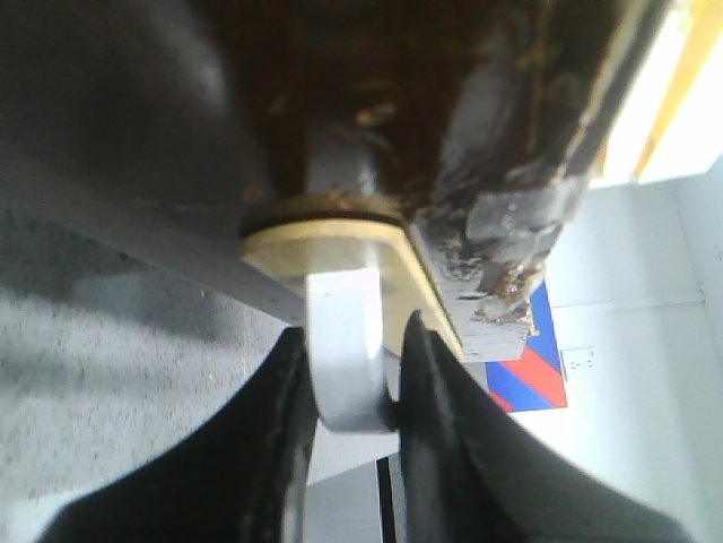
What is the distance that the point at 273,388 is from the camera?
9.3 centimetres

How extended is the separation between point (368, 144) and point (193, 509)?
0.048 meters

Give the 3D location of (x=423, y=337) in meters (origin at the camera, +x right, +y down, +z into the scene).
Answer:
(0.013, 0.019, 0.114)

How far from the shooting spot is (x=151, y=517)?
0.197ft

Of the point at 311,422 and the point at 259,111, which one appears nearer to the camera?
the point at 259,111

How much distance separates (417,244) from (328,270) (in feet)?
0.060

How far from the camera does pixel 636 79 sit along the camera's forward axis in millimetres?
68

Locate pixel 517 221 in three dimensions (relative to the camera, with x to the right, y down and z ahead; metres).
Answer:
(0.029, -0.005, 0.103)

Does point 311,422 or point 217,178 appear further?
point 311,422

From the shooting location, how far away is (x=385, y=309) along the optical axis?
0.462 ft

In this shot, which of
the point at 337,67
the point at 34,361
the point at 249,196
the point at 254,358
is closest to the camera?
the point at 337,67

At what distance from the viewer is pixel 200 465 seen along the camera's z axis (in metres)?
0.071

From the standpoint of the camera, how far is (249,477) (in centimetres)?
6.8

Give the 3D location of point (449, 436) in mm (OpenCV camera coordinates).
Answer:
(13, 29, 84)

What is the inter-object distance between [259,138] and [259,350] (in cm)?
38.0

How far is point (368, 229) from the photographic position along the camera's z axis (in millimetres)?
93

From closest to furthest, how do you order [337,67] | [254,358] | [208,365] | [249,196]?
[337,67]
[249,196]
[208,365]
[254,358]

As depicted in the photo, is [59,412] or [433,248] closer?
[433,248]

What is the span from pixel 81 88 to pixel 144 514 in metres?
0.046

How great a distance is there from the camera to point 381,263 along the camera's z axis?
0.346 ft

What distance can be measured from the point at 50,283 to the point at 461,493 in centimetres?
22.0

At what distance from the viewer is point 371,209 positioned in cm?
9.2
